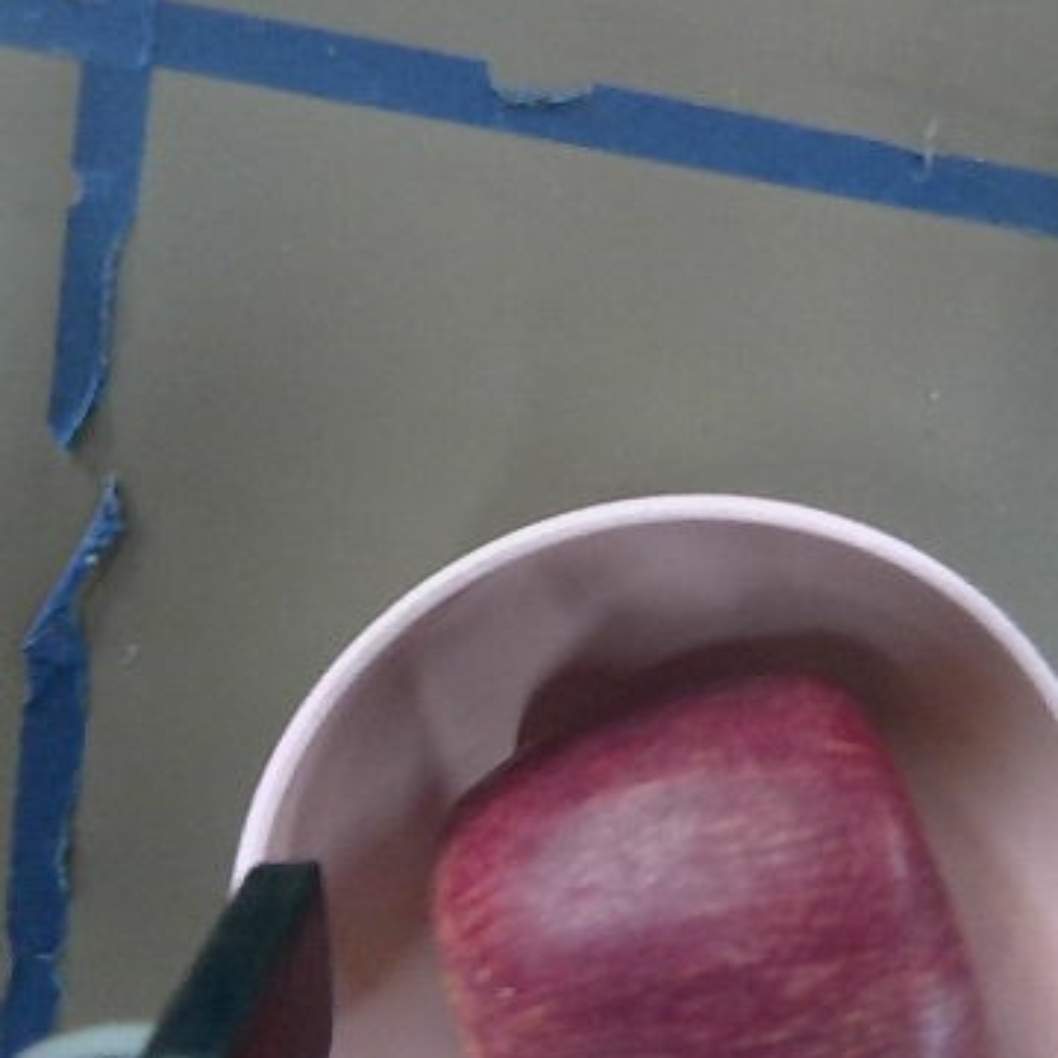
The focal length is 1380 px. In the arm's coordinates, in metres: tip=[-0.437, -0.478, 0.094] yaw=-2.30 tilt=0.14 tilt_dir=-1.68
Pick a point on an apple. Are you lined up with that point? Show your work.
Apple: pixel (712, 991)
Where the gripper would land: (708, 855)
Offset right in the picture ~ -0.001 m
Offset up in the picture ~ -0.017 m
Picture right, in the arm's axes = (cos(yaw), sin(yaw)) = (cos(-2.30), sin(-2.30)) = (-0.666, -0.746)
Picture up, in the arm's axes = (-sin(yaw), cos(yaw)) = (0.746, -0.666)
Move = offset right * picture right + offset up * picture up = -0.001 * (-0.666, -0.746) + (-0.017) * (0.746, -0.666) = (-0.012, 0.012) m
Goal = tip + move = (-0.437, -0.478) + (-0.012, 0.012) = (-0.449, -0.466) m
Length of the move = sqrt((-0.012)**2 + 0.012**2) = 0.017 m
Lined up (within 0.02 m)? 0.017 < 0.02, so yes
